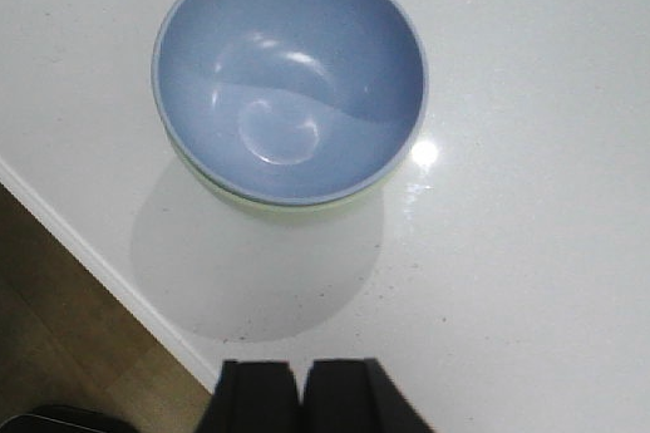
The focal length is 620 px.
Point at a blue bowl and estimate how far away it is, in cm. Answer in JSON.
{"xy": [289, 78], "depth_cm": 36.9}
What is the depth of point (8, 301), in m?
1.186
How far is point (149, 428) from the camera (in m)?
1.089
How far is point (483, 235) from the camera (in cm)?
36.0
